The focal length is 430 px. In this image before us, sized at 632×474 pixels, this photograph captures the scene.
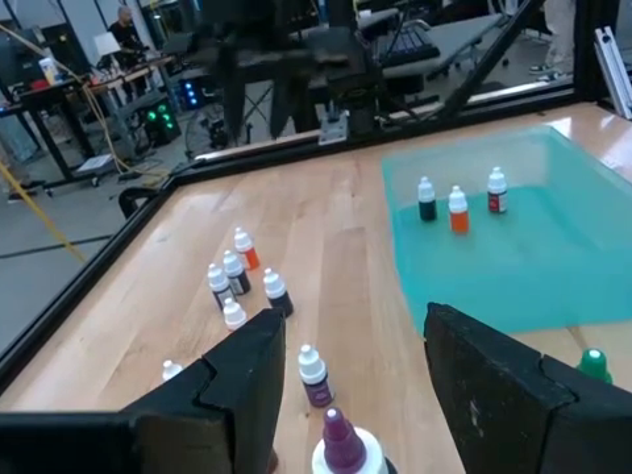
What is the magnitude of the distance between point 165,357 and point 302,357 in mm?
165

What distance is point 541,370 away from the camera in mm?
68

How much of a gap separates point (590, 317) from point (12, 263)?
365.5 cm

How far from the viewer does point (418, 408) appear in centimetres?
27.7

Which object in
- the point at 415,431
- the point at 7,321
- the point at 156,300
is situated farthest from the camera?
the point at 7,321

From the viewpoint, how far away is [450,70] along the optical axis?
3.376 feet

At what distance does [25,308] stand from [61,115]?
2.058 m

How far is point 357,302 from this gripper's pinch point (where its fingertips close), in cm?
28.2

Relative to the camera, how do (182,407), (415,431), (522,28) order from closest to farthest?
(182,407) < (415,431) < (522,28)

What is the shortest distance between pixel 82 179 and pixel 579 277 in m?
4.440

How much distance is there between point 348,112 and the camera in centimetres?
75.7

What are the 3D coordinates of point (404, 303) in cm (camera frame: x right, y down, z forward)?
(7.6, 5.7, 36.8)

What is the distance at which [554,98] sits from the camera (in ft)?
2.255

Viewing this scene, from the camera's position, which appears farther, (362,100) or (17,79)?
(17,79)

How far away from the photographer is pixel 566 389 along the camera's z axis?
6.2 cm

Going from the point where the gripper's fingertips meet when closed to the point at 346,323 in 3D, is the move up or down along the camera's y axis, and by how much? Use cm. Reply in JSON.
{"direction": "down", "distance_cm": 5.4}

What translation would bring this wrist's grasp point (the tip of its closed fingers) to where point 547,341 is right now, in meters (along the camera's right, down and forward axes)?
(0.152, 0.053, 0.187)

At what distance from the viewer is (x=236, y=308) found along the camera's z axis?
0.356m

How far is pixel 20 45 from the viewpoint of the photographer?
11.702ft

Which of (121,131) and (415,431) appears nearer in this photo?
(415,431)

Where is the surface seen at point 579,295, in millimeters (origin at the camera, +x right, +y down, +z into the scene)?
(170, 38, 274)

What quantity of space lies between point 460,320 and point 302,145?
72.5cm

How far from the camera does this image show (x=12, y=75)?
3.516 meters

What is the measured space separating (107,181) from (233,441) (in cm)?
446.1

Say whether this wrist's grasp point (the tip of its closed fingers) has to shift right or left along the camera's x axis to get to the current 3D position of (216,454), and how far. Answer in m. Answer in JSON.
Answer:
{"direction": "left", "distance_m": 0.022}

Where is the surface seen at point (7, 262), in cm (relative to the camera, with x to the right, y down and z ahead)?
(-226.6, 18.8, 307.4)

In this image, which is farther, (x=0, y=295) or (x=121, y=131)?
(x=121, y=131)
